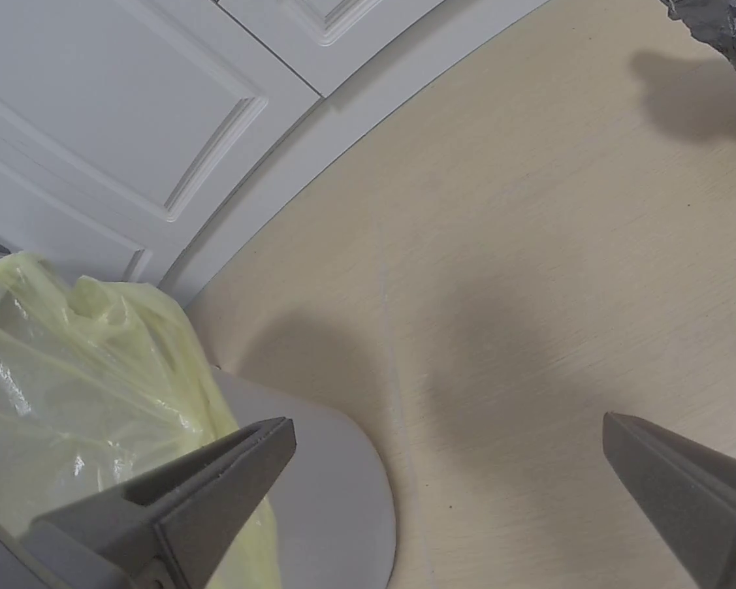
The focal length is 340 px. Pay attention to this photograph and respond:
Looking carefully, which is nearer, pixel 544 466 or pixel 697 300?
pixel 697 300

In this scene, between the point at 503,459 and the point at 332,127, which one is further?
the point at 332,127

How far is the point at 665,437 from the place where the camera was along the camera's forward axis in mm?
59

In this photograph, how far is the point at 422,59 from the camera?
0.371 meters

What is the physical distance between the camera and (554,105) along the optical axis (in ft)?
0.768

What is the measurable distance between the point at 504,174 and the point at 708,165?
0.154 metres

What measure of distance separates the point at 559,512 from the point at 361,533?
11.2cm

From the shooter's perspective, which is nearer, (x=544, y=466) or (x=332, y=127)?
(x=544, y=466)

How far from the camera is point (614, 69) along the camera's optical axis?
19.6cm

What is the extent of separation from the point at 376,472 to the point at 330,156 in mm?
434

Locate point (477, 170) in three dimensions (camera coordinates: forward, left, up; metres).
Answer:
(0.274, -0.095, 0.109)

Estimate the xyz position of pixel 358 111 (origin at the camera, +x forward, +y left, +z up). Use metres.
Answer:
(0.434, 0.020, 0.251)

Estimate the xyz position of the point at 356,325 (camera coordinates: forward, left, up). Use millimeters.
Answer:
(315, 10, -28)

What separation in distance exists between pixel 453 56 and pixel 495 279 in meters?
0.333

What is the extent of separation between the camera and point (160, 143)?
17.48 inches

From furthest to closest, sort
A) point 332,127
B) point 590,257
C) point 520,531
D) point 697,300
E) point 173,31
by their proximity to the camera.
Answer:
point 332,127 > point 173,31 > point 590,257 > point 520,531 > point 697,300

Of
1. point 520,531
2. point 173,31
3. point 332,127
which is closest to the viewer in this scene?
point 520,531

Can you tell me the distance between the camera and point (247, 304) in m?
0.520

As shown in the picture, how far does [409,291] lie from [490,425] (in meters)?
0.128

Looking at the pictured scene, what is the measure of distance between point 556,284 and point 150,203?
2.028ft

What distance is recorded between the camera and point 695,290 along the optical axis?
0.122 meters

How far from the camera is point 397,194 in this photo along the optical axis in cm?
34.8

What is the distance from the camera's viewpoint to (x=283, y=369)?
37.9cm
